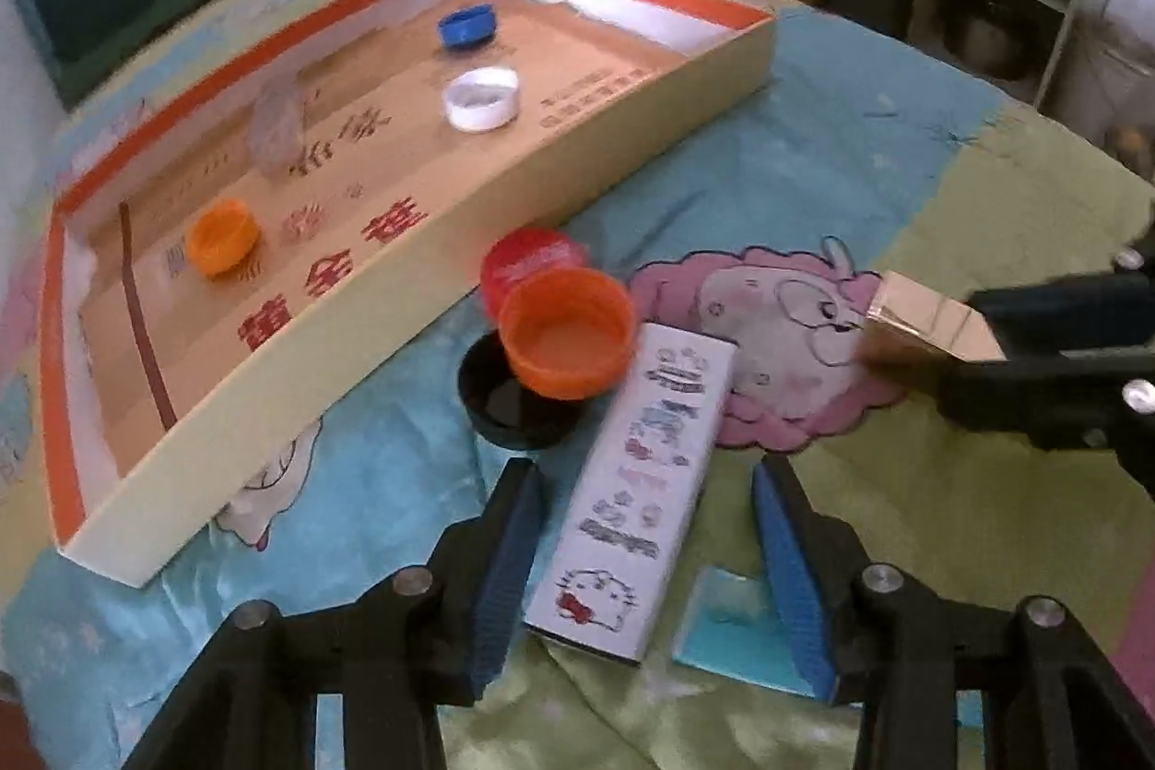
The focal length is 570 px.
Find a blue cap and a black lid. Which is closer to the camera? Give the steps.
Blue cap: pixel (465, 28), depth ≈ 23.5 cm
Black lid: pixel (520, 406), depth ≈ 12.7 cm
Compare the depths: 12.7 < 23.5
Answer: black lid
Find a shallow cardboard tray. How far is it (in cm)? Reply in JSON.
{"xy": [406, 287], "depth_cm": 13.6}
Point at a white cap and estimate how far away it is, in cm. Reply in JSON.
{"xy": [483, 99], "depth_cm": 20.3}
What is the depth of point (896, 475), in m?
0.124
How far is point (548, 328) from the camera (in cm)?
13.0
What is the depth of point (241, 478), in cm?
11.9
